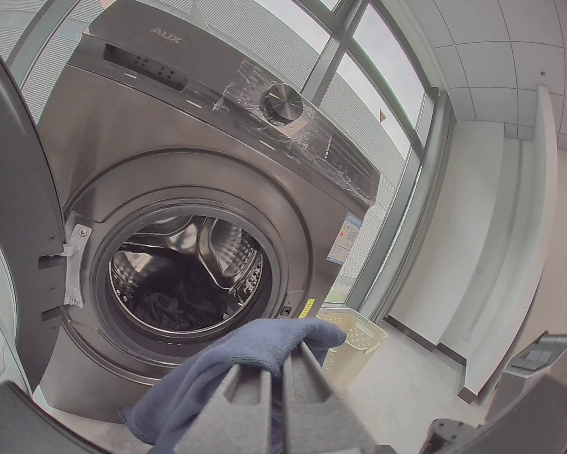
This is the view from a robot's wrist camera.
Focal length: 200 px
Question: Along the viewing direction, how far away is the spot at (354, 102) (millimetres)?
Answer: 1294 mm

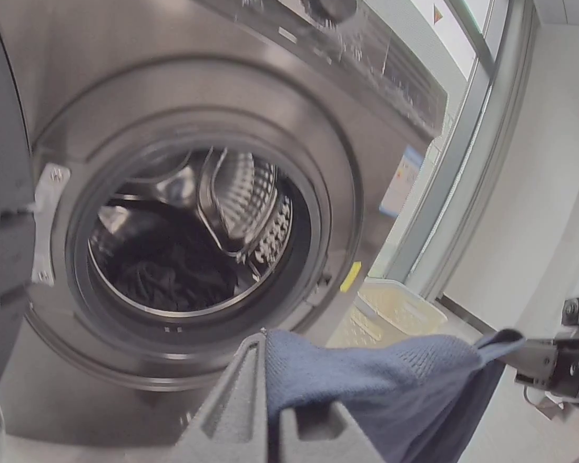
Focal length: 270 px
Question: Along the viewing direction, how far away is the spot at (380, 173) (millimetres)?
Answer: 390 mm

